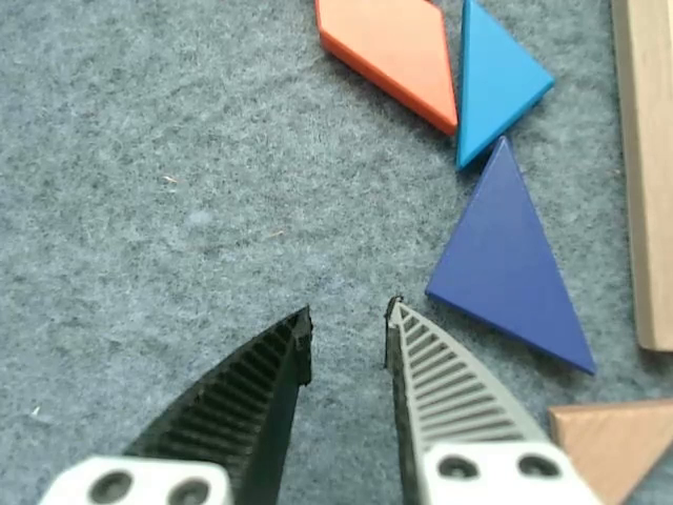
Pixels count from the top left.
How far do you reckon the dark blue triangle at (510,268) is from the spot at (12,65) in cm? Leave out the unit.
17.3
So how far is the spot at (247,463) from the spot at (174,452) in cm? Leave out the unit.
1.3
Roughly how far is the spot at (568,302) from the spot at (352,312) in the actual scene in cm? Leave out the unit.
5.7
Is the distance from the camera to the spot at (12,65) greater than the distance to the spot at (568,302)? Yes or no?
Yes.
Tell me if the dark blue triangle at (510,268) is beyond 19 cm from the camera. Yes or no?
No.
